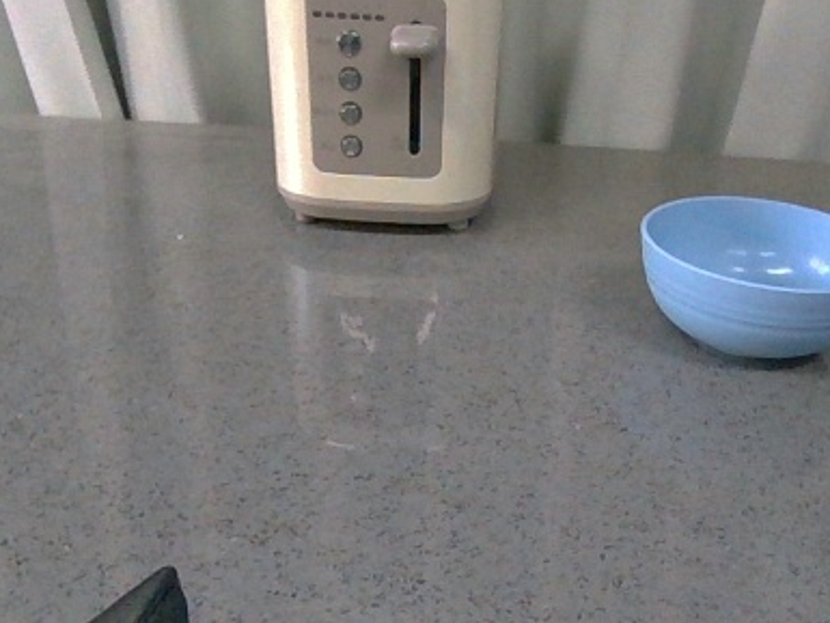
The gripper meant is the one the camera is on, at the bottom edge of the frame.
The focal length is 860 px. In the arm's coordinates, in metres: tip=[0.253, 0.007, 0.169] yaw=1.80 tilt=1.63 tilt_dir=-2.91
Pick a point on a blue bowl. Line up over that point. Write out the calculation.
Blue bowl: pixel (747, 300)
Spot straight below the gripper: below the image
Gap right in the image: about 0.133 m
Gap up in the image: about 0.311 m
Image right, in the arm's axes = (cos(yaw), sin(yaw)) = (cos(1.80), sin(1.80)) = (-0.227, 0.974)
Image up, in the arm's axes = (-sin(yaw), cos(yaw)) = (-0.974, -0.227)
Move = gap right * image right + gap up * image up = 0.133 * (-0.227, 0.974) + 0.311 * (-0.974, -0.227) = (-0.333, 0.059) m
Goal = tip + move = (0.253, 0.007) + (-0.333, 0.059) = (-0.080, 0.066) m
Distance to move = sqrt((-0.333)^2 + 0.059^2) = 0.338 m
Lined up to begin with (within 0.02 m)? 0.338 >= 0.02, so no
